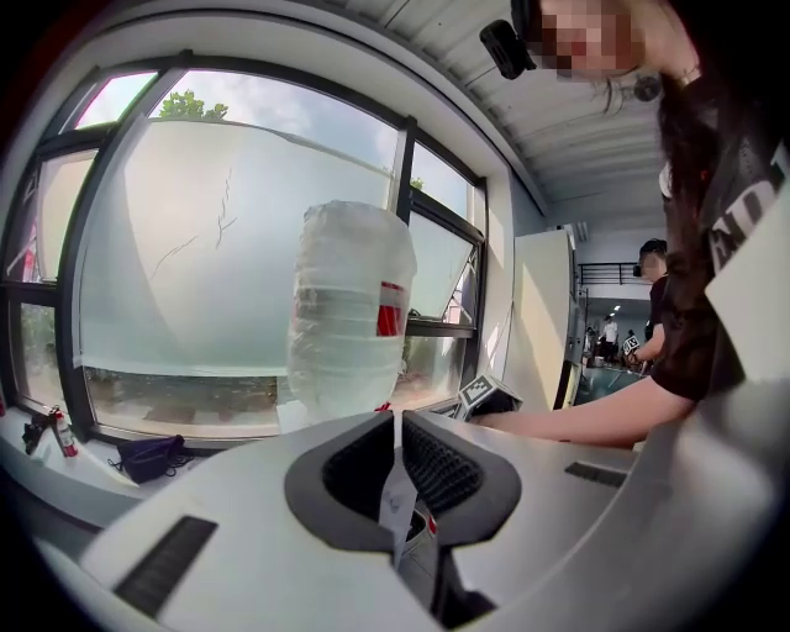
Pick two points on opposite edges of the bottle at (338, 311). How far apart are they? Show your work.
Physical span ≈ 21.8 cm
Edge pixels: (293, 307), (404, 319)
Apparent span = √((404 − 293)² + (319 − 307)²) = 112 px
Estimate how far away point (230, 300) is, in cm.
64.3
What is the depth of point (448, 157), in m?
1.290
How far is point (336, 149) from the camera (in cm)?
81.3
